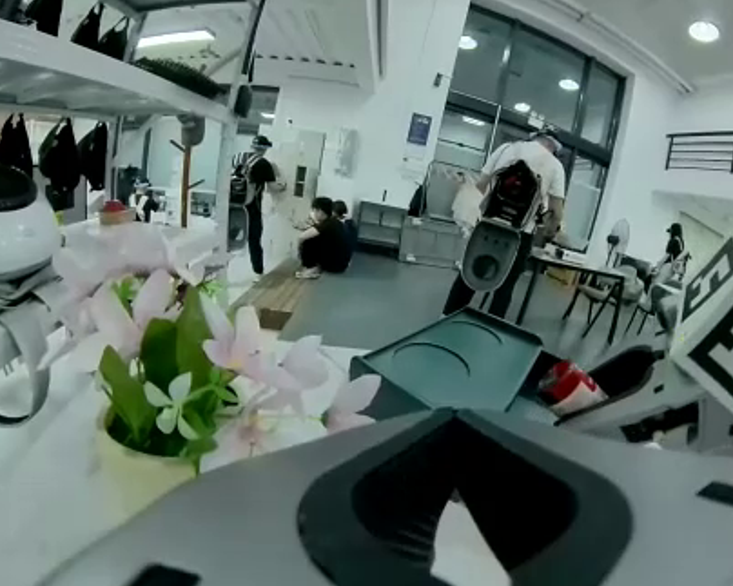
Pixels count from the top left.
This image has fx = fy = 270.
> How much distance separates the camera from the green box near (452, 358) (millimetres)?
299 mm.
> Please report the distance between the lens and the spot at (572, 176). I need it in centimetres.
378.6 cm.
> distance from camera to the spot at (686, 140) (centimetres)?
240.7 cm.
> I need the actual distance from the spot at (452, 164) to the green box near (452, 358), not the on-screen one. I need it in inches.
170.5 in.
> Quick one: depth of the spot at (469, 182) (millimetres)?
3773 mm.
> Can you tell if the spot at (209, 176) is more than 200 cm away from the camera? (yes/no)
Yes.
